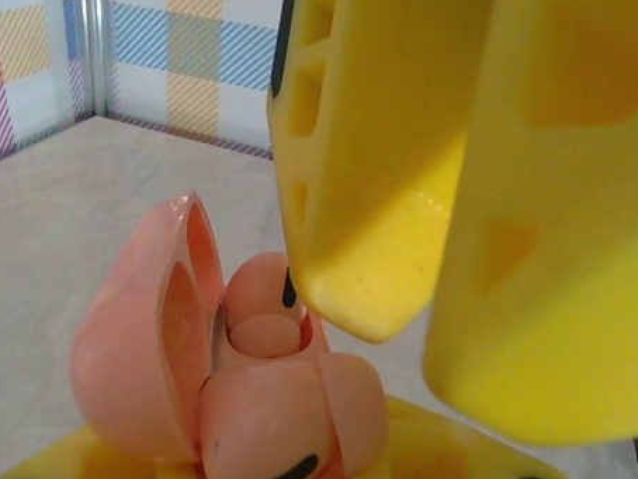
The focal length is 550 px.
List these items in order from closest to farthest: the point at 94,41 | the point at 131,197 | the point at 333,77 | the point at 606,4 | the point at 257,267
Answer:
the point at 606,4, the point at 333,77, the point at 257,267, the point at 131,197, the point at 94,41

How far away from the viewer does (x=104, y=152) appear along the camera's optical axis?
2.339ft

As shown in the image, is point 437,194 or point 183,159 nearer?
point 437,194

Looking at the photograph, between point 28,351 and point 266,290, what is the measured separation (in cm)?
38.8

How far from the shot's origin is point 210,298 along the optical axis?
91 millimetres

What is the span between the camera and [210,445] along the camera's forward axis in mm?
58

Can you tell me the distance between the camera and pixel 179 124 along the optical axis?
2.760 feet

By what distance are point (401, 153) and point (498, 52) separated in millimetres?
28

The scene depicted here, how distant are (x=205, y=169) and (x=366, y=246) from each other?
2.184 ft

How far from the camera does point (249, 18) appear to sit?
0.73m

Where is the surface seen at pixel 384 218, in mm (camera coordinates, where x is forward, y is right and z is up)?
(68, 8, 3)

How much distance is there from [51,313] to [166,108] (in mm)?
470

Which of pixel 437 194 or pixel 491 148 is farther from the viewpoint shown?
pixel 437 194

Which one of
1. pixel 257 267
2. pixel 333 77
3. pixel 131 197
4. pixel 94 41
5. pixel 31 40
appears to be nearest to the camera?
pixel 333 77

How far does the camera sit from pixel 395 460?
0.07 m

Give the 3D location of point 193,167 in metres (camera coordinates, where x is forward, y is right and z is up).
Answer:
(0.704, -0.164, 0.093)

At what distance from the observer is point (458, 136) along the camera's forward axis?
71mm

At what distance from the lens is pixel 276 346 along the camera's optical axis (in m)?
0.08

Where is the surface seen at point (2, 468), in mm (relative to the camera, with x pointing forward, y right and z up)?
(329, -196, -142)

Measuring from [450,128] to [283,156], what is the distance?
0.074 feet

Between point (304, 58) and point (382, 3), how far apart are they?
0.01m

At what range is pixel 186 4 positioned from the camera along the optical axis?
0.74 m

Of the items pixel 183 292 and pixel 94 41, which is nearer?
pixel 183 292
